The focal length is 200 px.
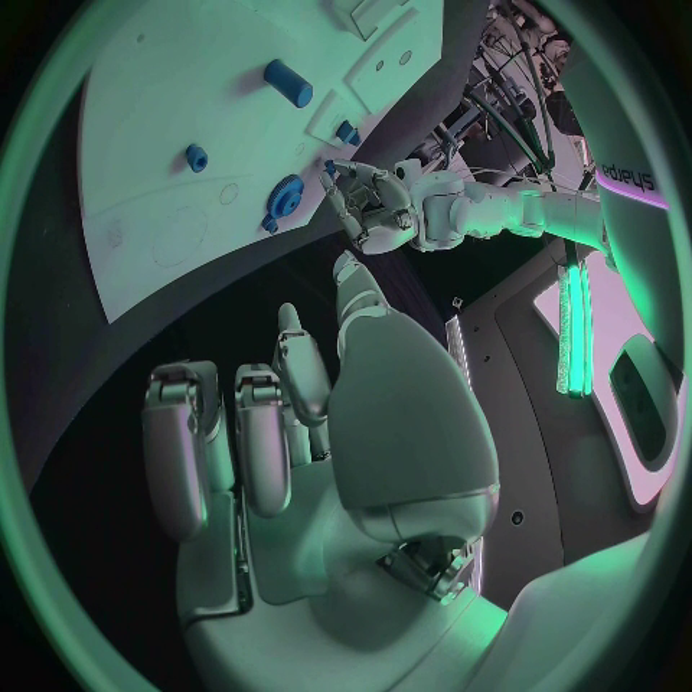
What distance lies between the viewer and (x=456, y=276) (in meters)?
2.518

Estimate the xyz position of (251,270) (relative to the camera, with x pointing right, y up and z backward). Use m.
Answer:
(-0.188, 0.124, -0.371)

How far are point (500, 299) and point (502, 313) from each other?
24.4 centimetres

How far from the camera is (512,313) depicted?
1924 mm

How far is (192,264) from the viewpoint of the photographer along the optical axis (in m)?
0.192

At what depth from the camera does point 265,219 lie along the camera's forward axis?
0.836 feet

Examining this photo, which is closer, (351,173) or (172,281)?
(172,281)

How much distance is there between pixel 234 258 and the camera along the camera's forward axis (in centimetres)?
28.5

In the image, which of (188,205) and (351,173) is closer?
(188,205)

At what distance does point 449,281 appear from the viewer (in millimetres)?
2585

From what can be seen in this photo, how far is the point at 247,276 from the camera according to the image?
0.358 metres

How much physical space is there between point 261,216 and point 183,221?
12.8 centimetres

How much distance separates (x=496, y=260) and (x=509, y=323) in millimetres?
868

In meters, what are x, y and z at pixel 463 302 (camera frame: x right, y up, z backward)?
(1.892, 0.528, -2.654)

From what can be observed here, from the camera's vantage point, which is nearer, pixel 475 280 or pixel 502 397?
pixel 502 397

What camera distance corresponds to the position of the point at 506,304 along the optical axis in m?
2.059

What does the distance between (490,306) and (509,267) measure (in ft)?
2.133

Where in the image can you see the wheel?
(283, 198)
